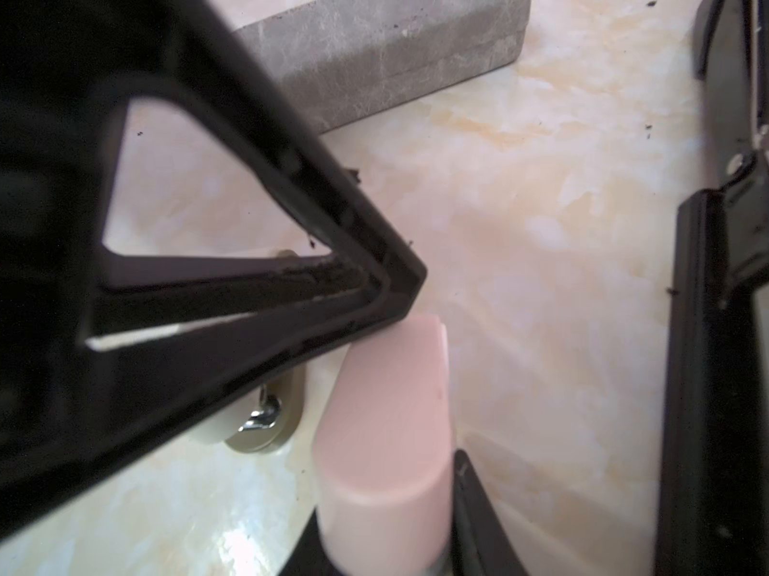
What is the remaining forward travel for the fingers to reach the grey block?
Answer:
12.6 cm
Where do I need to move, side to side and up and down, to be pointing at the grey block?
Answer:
left 2.1 cm, up 11.1 cm
